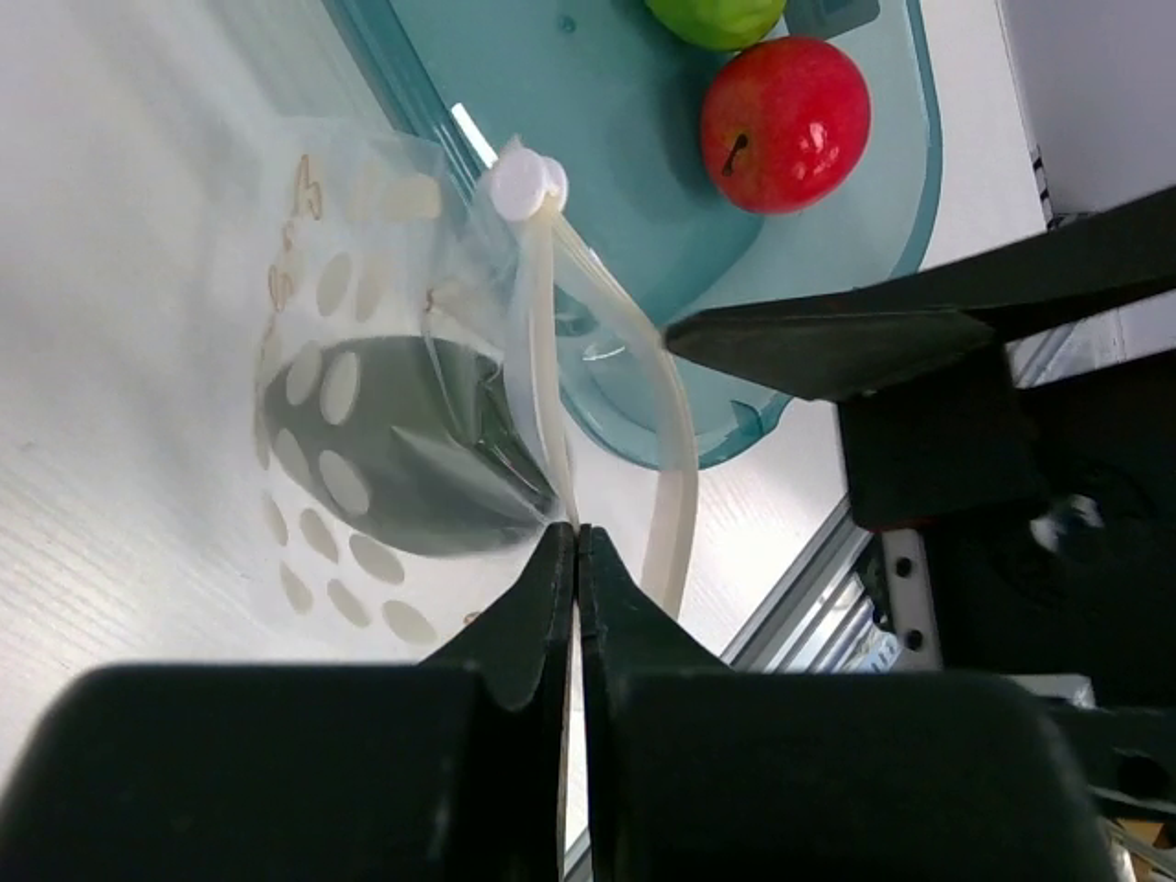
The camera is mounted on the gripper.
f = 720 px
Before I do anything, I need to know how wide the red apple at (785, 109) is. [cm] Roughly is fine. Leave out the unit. 8
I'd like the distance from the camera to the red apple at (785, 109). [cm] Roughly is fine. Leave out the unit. 32
